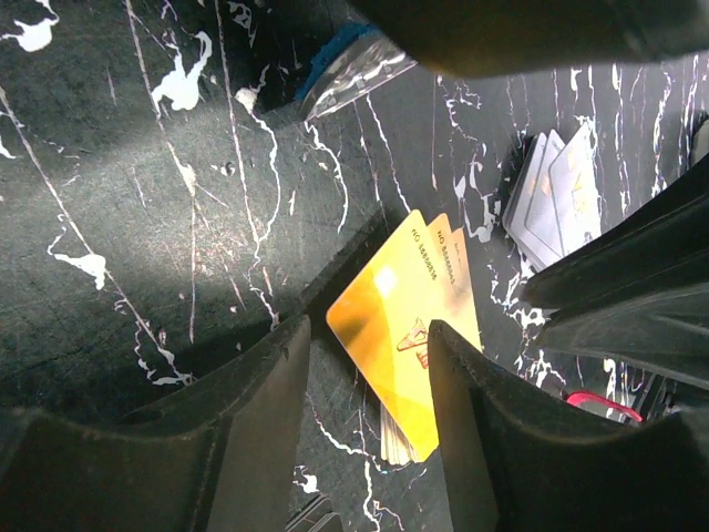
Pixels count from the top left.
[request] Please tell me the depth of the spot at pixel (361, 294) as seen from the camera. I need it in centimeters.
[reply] Maybe 15.5 cm.
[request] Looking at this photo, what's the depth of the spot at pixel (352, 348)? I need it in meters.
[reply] The depth is 0.156 m.
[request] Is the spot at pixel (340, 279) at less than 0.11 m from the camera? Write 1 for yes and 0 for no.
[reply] 0
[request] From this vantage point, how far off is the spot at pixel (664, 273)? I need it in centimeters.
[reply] Depth: 14.8 cm.
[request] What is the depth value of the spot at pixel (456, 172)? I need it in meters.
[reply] It's 0.201 m away.
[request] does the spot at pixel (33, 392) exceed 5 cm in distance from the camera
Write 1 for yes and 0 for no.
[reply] 1
